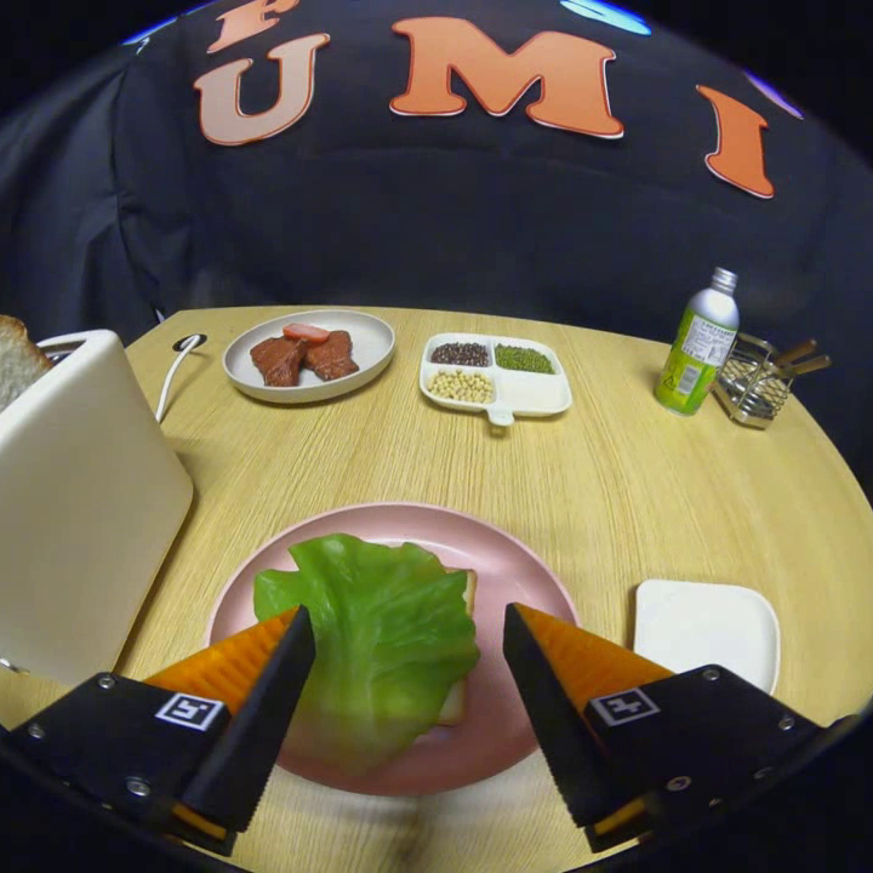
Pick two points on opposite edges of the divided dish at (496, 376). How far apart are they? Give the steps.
Real size ≈ 16.7 cm
Edge pixels: (418, 372), (570, 387)
Apparent size = √((570 − 418)² + (387 − 372)²) = 153 px
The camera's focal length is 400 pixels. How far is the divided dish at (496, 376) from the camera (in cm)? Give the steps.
Depth = focal length × real size / apparent size = 400 × 16.7 / 153 = 43.7 cm
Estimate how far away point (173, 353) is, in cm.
49.1
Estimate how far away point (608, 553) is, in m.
0.256
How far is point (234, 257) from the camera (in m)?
0.687
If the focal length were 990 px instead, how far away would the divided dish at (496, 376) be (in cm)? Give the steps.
Depth = focal length × real size / apparent size = 990 × 16.7 / 153 = 108.1 cm
